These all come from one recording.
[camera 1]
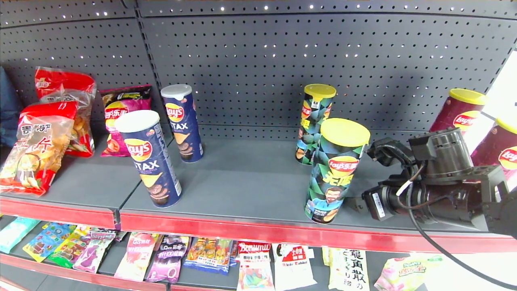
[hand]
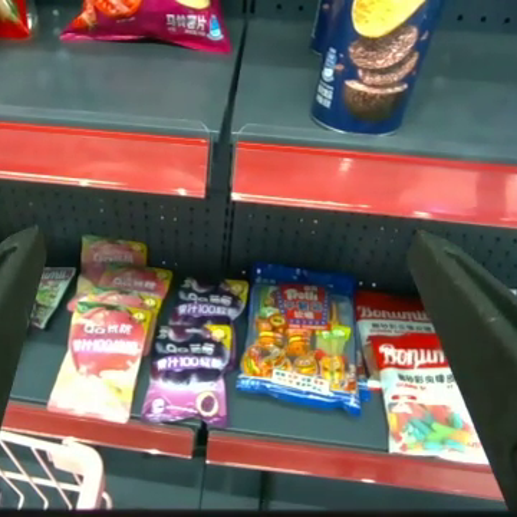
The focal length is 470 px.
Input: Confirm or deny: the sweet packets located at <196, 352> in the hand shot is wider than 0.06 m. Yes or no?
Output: yes
